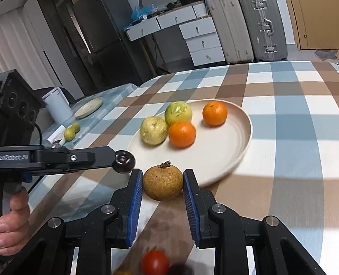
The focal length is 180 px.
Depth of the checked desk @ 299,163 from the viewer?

around 0.22 m

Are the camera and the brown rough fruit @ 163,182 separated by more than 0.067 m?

yes

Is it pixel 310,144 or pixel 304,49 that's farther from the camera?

pixel 304,49

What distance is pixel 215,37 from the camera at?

around 1.80 m

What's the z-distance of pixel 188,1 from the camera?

around 1.70 m

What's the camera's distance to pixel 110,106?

around 1.09 m

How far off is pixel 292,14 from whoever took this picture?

around 1.69 m

